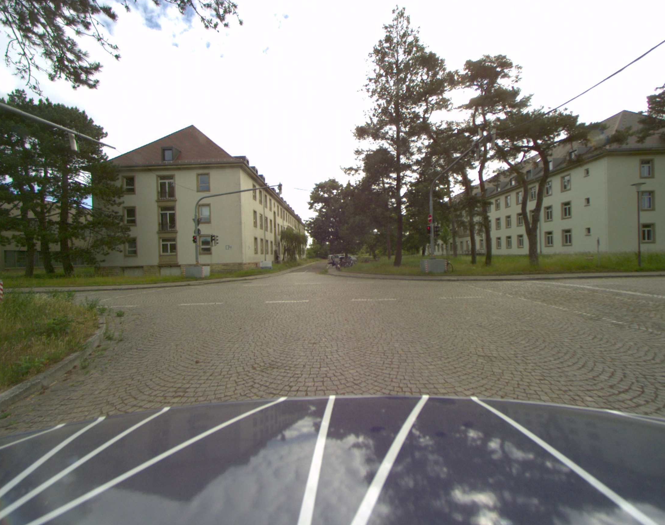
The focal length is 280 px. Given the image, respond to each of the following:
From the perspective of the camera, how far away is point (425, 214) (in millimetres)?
27721

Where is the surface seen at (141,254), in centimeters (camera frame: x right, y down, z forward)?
(-2140, -88, 3073)

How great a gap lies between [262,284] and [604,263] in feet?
71.2

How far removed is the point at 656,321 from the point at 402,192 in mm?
20476

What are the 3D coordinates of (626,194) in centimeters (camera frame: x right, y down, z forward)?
(3184, -736, 2982)

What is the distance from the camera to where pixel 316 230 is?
39067mm

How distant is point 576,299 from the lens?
933cm

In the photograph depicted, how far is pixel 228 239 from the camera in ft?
100

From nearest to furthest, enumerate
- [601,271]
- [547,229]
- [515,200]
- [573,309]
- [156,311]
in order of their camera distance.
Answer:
[573,309] → [156,311] → [601,271] → [547,229] → [515,200]

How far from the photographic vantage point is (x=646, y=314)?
23.2ft

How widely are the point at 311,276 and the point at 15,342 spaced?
18691 mm

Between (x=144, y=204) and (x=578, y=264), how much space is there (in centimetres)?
3964

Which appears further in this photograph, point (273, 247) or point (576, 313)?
point (273, 247)

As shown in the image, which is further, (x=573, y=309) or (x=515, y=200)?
(x=515, y=200)

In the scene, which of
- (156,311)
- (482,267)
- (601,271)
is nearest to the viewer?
(156,311)

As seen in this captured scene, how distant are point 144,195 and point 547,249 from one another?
52125mm

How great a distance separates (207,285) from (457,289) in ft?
51.1

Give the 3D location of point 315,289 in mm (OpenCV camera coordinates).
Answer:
(-856, 1334, 13568)

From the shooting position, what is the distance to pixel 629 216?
2990 cm

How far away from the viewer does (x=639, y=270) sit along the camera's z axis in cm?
1703

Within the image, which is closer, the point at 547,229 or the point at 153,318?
the point at 153,318

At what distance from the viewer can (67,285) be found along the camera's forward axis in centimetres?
1806

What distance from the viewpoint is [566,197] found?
116 ft
